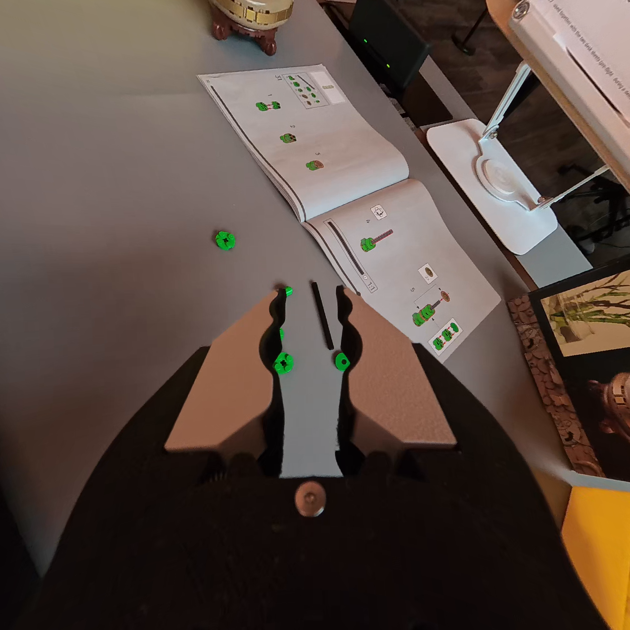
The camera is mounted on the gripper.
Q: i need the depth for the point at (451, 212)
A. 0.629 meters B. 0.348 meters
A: B
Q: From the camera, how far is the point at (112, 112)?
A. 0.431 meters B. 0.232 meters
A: B
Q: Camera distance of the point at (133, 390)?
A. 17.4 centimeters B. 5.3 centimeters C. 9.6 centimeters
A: A
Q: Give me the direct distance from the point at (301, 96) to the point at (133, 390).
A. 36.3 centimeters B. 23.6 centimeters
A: A
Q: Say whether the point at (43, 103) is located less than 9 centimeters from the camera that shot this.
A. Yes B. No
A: B
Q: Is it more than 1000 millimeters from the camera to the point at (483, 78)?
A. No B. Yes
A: B
